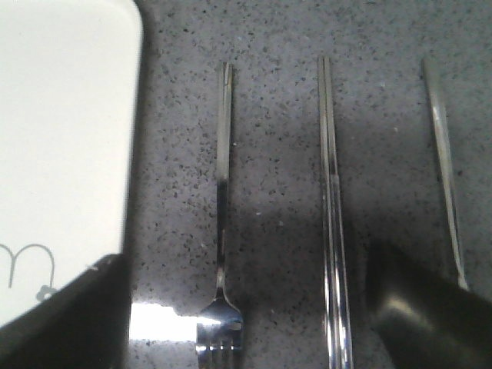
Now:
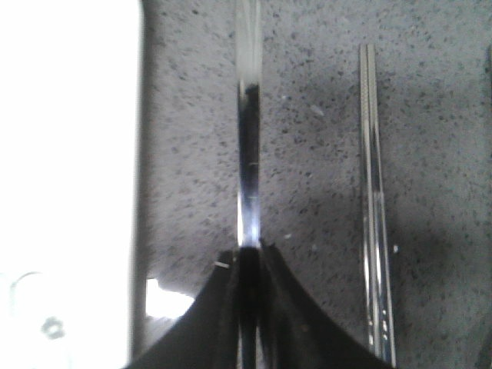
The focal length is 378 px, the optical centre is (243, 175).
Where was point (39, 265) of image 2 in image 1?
[43, 236]
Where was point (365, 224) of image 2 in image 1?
[324, 201]
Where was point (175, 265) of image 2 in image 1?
[161, 238]
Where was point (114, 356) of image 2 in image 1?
hidden
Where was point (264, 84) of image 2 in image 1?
[241, 87]
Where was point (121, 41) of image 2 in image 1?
[121, 51]
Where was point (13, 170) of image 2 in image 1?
[24, 155]
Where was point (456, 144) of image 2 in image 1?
[398, 137]
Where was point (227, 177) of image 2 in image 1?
[208, 163]
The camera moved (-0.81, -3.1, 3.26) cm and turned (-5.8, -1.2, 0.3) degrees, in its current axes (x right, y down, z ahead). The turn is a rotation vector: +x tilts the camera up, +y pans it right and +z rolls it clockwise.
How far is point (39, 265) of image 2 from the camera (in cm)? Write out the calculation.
In image 1: (43, 236)
Lens distortion: small
Corrected for the turn = (43, 236) rotated by (5.8, 1.2, -0.3) degrees = (55, 198)
Shift in y = 198 − 265 = -67 px
Pixels from centre = 198 − 175 = 23 px
Depth = (focal length × move down − pixels from centre × move ahead) / shift = (378 × (-3.1) − 23 × 3.26) / (-67) = (-1171.8 − 74.98) / (-67) = -1246.78 / (-67) = 18.6 cm
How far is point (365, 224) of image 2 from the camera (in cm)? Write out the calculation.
In image 1: (324, 201)
Lens distortion: small
Corrected for the turn = (324, 201) rotated by (5.8, 1.2, -0.3) degrees = (332, 162)
Shift in y = 162 − 224 = -62 px
Pixels from centre = 162 − 175 = -13 px
Depth = (focal length × move down − pixels from centre × move ahead) / shift = (378 × (-3.1) − (-13) × 3.26) / (-62) = (-1171.8 − (-42.38)) / (-62) = -1129.42 / (-62) = 18.2 cm
